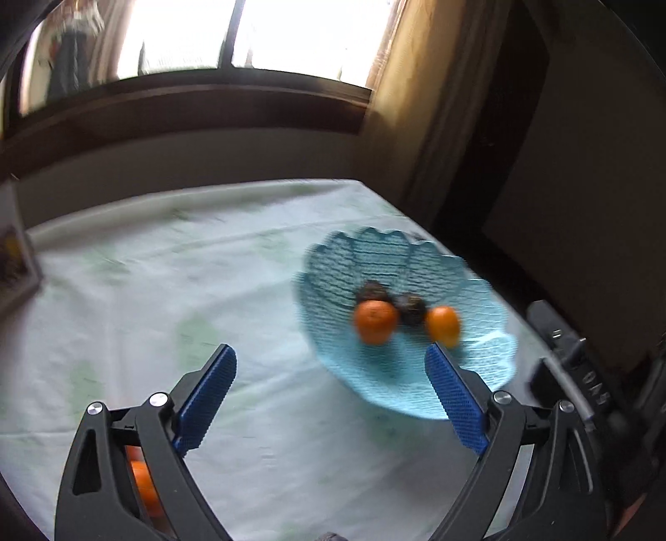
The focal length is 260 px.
[request] How far is the pale blue lattice basket near (479, 358) from where the picture was taken?
[reply] About 202 millimeters
[request] Estimate the camera's range to pixel (465, 194).
[reply] About 1301 millimeters
[request] Quick one: depth of pixel (339, 259)?
[reply] About 251 millimeters
[request] Please report the distance between the lens and pixel (139, 202).
[reply] About 266 millimeters
[request] which is nearer, pixel (220, 368) or pixel (338, 391)
[reply] Pixel (220, 368)
[request] From this vantage point, how far off is pixel (200, 451)?
[reply] About 126 millimeters
[request] What's the depth to pixel (408, 192)?
[reply] About 772 millimeters
[request] How far is pixel (408, 192) to the pale blue lattice basket near (479, 358)?
[reply] About 676 millimeters
